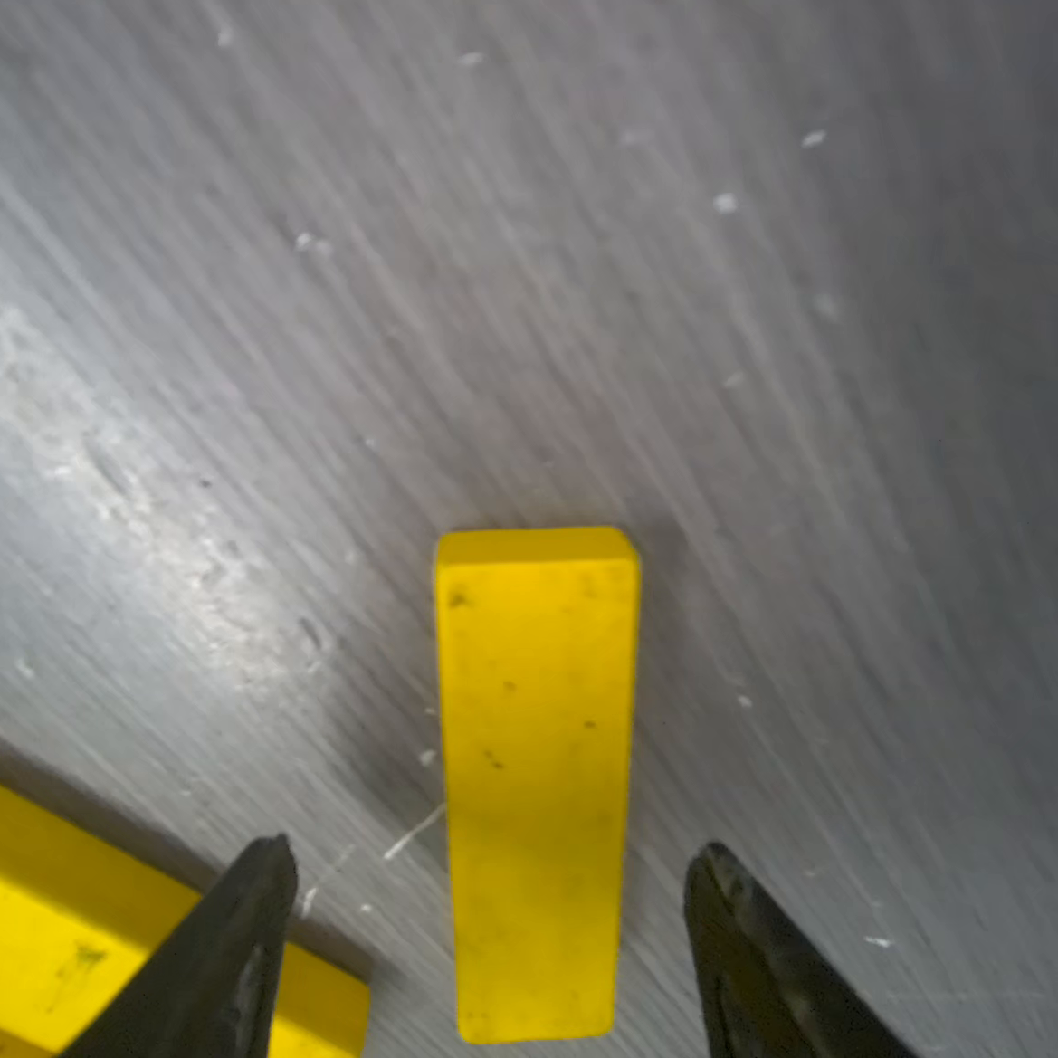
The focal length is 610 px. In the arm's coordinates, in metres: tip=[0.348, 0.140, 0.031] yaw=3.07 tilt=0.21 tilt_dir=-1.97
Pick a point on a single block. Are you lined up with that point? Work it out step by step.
Single block: at (534, 774)
Where the gripper would land: (520, 854)
Error right in the image ≈ 0.002 m
Error up in the image ≈ 0.015 m
Image right, in the arm's axes = (cos(yaw), sin(yaw)) = (cos(3.07), sin(3.07)) = (-0.997, 0.072)
Image up, in the arm's axes = (-sin(yaw), cos(yaw)) = (-0.072, -0.997)
Move = error right * image right + error up * image up = 0.002 * (-0.997, 0.072) + 0.015 * (-0.072, -0.997) = (-0.003, -0.015) m
Target = tip + move = (0.348, 0.140) + (-0.003, -0.015) = (0.345, 0.125) m
Length of the move = sqrt((-0.003)^2 + (-0.015)^2) = 0.015 m
Lined up (within 0.02 m)? 0.015 < 0.02, so yes
